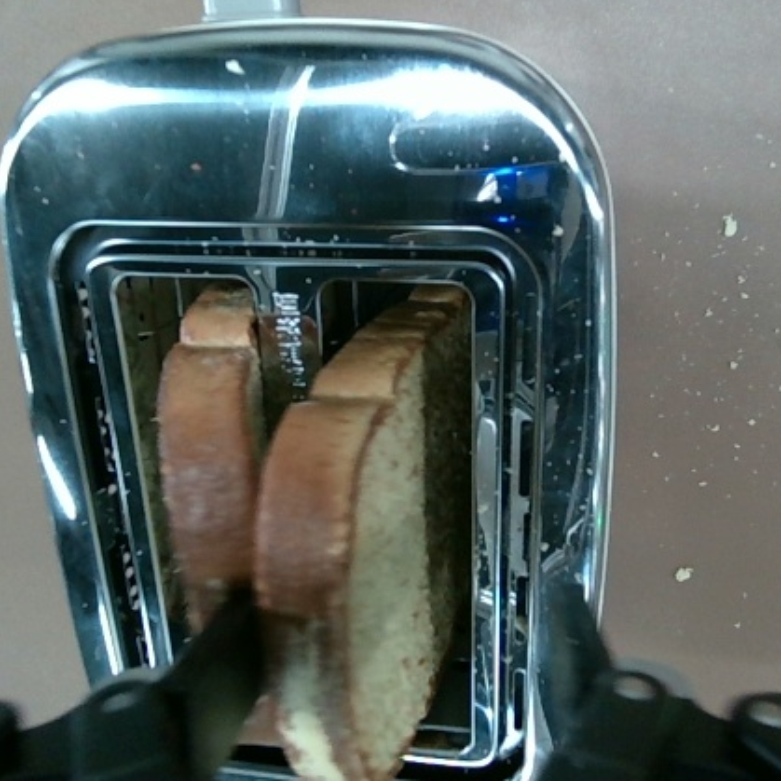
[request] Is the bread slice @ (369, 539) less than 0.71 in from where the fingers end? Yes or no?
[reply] no
